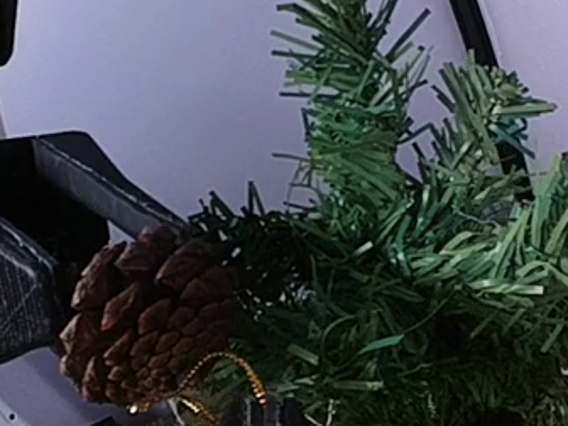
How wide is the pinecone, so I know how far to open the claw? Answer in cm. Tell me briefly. 2.7 centimetres or so.
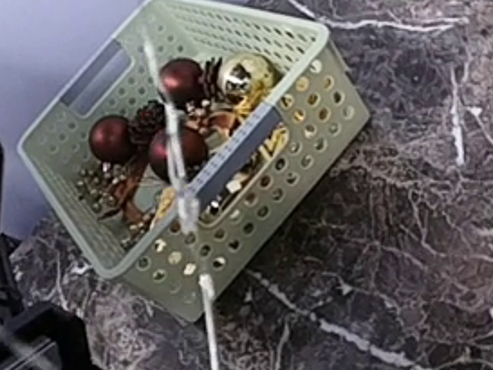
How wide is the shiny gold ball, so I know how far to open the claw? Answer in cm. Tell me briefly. 4.7 centimetres or so.
